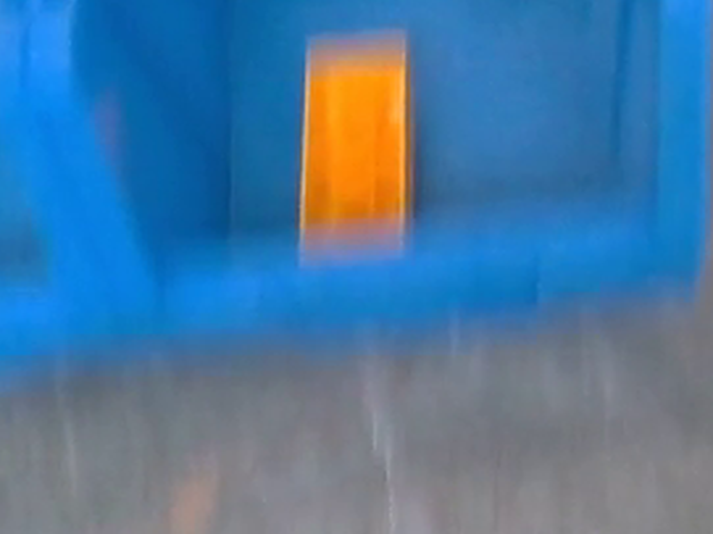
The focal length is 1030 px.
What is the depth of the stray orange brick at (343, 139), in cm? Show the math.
Actual size ≈ 3.2 cm
Edges: (303, 139), (409, 139)
Size in pixels = 409 - 303 = 106 px
Distance = focal length * actual size / size in pixels = 1030 * 3.2 / 106 = 31.1 cm
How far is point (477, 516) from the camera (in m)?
0.296
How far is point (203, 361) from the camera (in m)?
0.326
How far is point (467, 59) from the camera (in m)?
0.343
